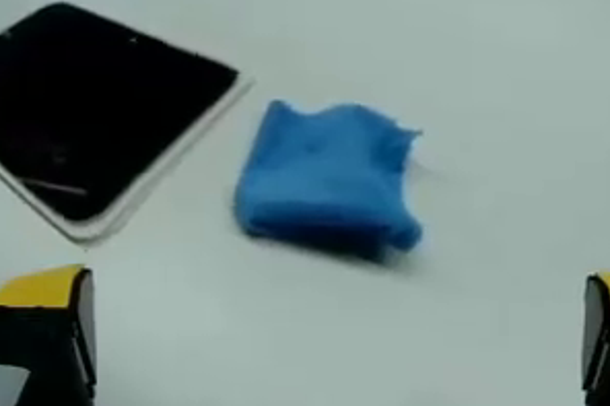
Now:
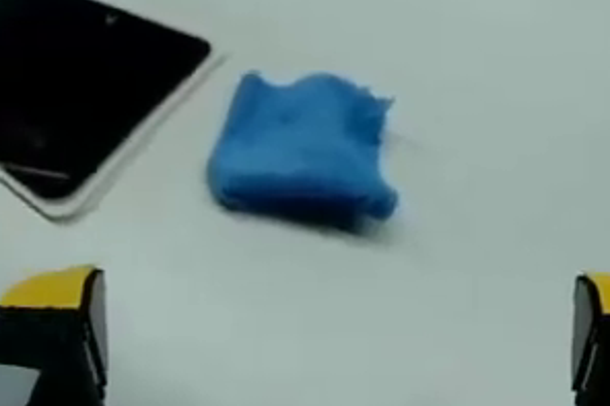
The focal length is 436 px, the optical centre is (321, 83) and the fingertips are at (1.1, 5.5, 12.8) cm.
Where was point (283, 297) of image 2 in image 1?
[305, 324]
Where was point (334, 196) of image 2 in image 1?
[359, 225]
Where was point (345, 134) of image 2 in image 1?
[370, 164]
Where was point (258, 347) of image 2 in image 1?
[278, 371]
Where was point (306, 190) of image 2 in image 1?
[331, 219]
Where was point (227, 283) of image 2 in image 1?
[250, 308]
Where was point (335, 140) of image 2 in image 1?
[361, 170]
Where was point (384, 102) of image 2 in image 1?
[410, 133]
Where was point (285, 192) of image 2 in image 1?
[310, 221]
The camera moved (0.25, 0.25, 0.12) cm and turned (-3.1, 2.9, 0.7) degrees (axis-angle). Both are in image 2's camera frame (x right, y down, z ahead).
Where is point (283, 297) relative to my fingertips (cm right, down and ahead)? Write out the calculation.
Same point in image 1: (305, 324)
Lens distortion: too large to triangulate
Depth by eye: about 17.3 cm
Right of the camera: about -1.6 cm
Down from the camera: about 9.4 cm
From the fingertips = (right, down, depth) - fingertips = (-1.6, 9.4, 17.3) - (1.1, 5.5, 12.8) = (-2.7, 3.9, 4.5) cm
Would the fingertips close on that exact spot? no
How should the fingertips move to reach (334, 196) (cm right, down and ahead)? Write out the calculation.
Same point in image 1: (359, 225)
Lens distortion: small
Corrected for the turn = (359, 225) rotated by (3.1, -2.9, -0.7) degrees = (338, 199)
Shift in x = 338 - 334 = 4 px, too small to triangulate
Depth by eye: about 19.1 cm
Right of the camera: about 0.6 cm
Down from the camera: about 5.1 cm
From the fingertips = (right, down, depth) - fingertips = (0.6, 5.1, 19.1) - (1.1, 5.5, 12.8) = (-0.5, -0.4, 6.3) cm
Would the fingertips close on that exact spot? no
